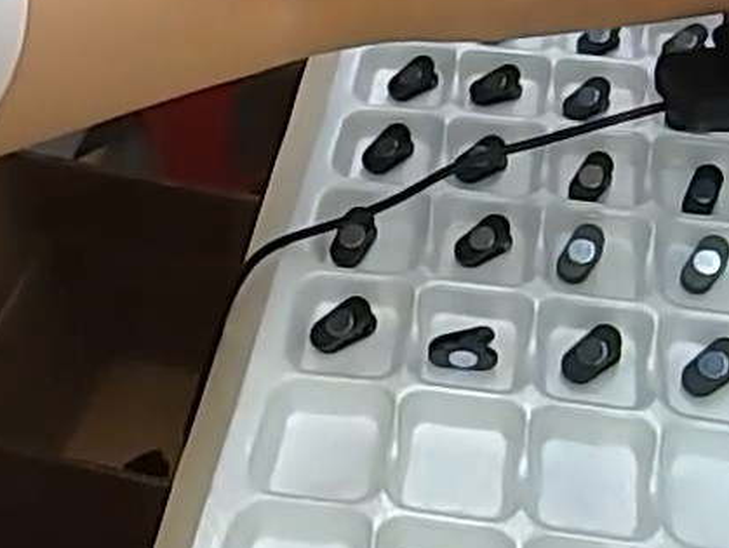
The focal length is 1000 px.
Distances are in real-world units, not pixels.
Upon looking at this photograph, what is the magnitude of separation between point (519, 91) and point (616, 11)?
12.4 centimetres

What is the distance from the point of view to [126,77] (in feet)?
0.859

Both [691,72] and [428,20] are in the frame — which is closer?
[428,20]

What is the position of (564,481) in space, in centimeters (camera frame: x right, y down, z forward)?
(6.4, 6.6, 32.0)

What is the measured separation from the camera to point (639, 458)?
0.321 m

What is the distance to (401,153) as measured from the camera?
41.4 centimetres

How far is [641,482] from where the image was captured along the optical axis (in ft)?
1.014

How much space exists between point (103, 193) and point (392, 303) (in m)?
0.610

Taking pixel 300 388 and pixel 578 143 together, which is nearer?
pixel 300 388

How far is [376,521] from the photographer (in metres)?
0.300

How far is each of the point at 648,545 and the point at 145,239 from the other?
70.7cm

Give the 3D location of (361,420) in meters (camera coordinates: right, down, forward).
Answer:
(-0.001, 0.047, 0.334)

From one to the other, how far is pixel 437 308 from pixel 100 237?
24.93 inches

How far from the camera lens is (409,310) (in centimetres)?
35.9

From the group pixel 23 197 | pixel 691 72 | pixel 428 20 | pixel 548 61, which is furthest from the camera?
pixel 23 197

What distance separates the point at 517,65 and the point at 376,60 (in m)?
0.062

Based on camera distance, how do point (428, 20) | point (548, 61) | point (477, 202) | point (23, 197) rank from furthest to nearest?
point (23, 197), point (548, 61), point (477, 202), point (428, 20)

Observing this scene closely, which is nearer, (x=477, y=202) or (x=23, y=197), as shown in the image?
(x=477, y=202)

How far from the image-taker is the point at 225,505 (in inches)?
12.10

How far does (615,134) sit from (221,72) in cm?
18.4

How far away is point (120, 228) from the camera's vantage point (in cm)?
93.0

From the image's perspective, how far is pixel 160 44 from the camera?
0.860 feet

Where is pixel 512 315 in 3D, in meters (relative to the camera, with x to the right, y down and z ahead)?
(0.053, 0.015, 0.354)
